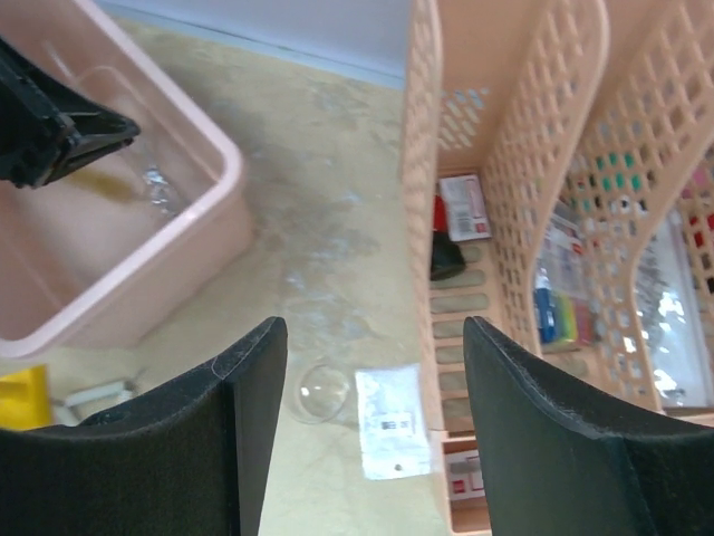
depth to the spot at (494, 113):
39.6cm
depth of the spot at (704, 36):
26.6cm
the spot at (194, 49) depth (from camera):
57.0cm
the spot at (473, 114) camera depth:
39.8cm
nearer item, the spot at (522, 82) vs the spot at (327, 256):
the spot at (522, 82)
